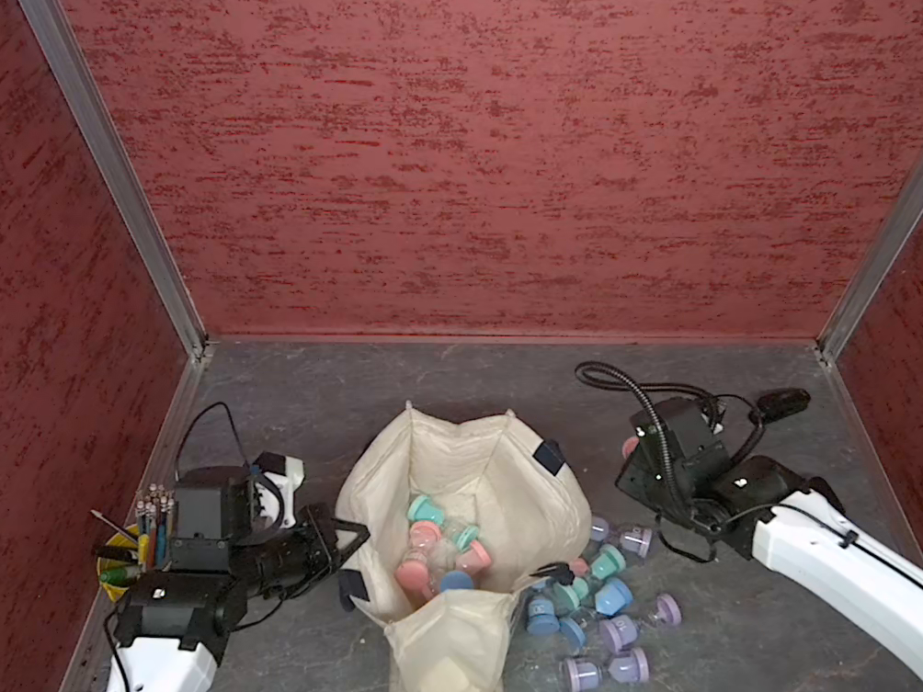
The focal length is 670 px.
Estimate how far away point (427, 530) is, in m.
0.955
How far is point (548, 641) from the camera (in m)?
0.883
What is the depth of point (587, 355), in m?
1.221
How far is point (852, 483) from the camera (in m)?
1.048
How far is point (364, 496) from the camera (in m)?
0.815
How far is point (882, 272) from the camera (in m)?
1.112
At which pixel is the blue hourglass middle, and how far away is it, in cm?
(614, 596), 89.4 cm
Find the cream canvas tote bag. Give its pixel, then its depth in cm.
(490, 470), 96.5 cm
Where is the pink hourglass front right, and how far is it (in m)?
(416, 576), 0.871 m
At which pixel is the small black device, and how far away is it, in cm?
(773, 405), 109.8 cm
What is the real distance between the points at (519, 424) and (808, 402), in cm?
58.9
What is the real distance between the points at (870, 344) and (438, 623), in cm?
92.0
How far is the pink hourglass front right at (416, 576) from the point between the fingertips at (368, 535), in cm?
14.2
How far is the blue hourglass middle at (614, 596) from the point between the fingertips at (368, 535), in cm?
35.3
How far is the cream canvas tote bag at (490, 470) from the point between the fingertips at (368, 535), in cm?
25.5
